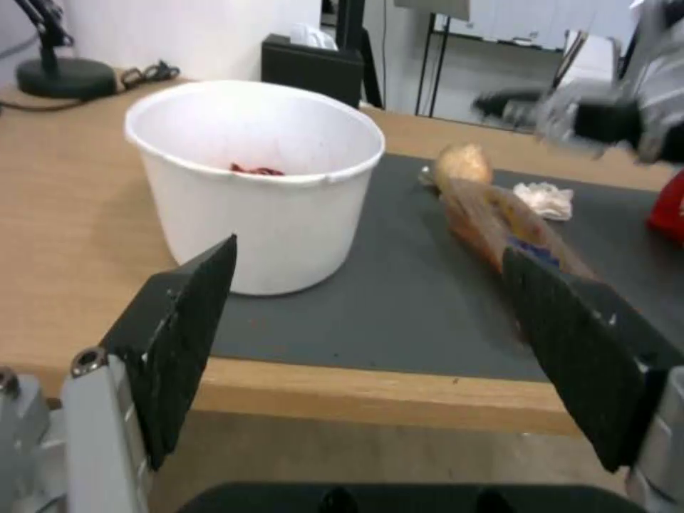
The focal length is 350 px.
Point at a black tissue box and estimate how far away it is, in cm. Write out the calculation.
Pixel: (326, 72)
Edges: (261, 60), (361, 80)
Span in pixels = √((361 - 261)² + (80 - 60)²) = 102 px
Physical span ≈ 19.9 cm
Distance from the camera = focal length · physical span / span in pixels = 350 · 19.9 / 102 = 68.3 cm
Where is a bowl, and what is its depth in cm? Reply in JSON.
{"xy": [293, 221], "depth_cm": 27.1}
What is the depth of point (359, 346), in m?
0.291
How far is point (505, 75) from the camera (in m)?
2.982
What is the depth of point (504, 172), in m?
0.627
